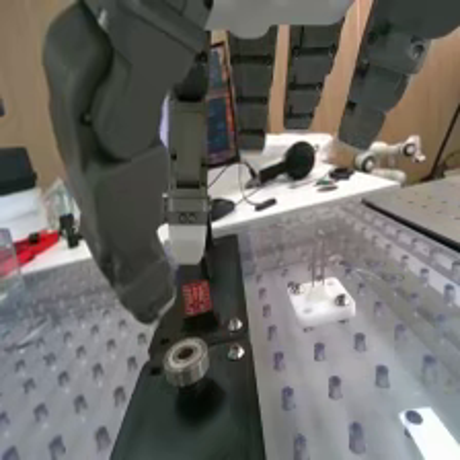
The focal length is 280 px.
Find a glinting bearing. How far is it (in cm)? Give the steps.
Location: (185, 362)
Endpoints: (165, 369), (208, 354)
Size in pixels = sqrt((208 - 165)^2 + (369 - 354)^2) = 46 px
Actual size: about 2.2 cm
Distance = focal length * actual size / size in pixels = 280 * 2.2 / 46 = 13.4 cm
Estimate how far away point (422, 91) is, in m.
2.56
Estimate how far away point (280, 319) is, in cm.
20.1
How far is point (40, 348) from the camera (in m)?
0.23
